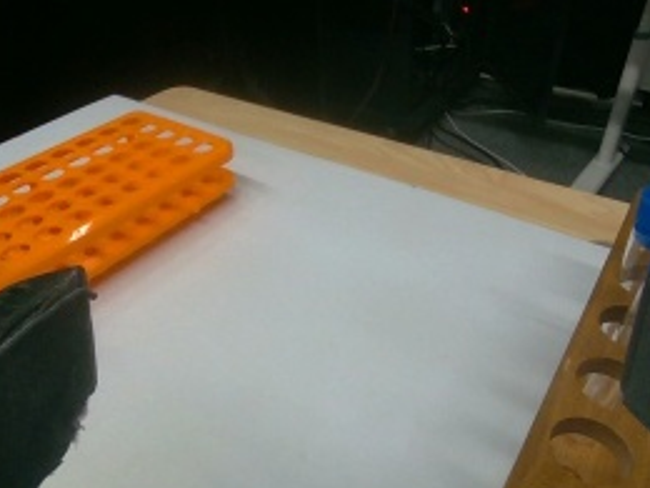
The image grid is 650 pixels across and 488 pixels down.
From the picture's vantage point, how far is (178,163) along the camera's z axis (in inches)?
16.14

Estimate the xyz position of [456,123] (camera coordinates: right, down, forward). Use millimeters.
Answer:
(465, -428, 1967)

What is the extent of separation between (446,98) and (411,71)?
33.5 cm

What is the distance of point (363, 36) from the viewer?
1518 mm

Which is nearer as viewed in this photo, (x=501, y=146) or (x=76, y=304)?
(x=76, y=304)

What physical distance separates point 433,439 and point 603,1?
1941mm

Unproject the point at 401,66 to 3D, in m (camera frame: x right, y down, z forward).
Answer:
(0.223, -0.525, 1.628)

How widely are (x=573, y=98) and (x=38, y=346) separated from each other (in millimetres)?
2295

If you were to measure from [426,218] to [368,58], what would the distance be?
128.2 cm

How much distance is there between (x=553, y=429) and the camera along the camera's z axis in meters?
0.170

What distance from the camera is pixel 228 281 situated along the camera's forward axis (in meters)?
0.362

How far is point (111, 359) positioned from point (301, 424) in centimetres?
12.2

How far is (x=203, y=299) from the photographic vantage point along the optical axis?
1.145 feet

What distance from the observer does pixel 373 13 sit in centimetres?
147.6

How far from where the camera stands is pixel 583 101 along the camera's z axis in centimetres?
206.6

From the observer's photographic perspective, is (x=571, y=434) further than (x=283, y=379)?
No

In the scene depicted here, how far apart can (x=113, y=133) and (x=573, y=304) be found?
0.372m

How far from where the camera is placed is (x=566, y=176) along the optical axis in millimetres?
1665

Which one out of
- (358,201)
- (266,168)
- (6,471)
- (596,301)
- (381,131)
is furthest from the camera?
(381,131)

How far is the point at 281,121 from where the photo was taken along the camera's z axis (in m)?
0.605

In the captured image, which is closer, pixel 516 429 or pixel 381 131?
pixel 516 429

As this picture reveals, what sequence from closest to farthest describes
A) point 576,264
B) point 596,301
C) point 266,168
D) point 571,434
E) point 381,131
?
point 571,434 < point 596,301 < point 576,264 < point 266,168 < point 381,131

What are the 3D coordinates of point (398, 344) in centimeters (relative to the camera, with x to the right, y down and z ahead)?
(4.2, 5.8, 31.4)
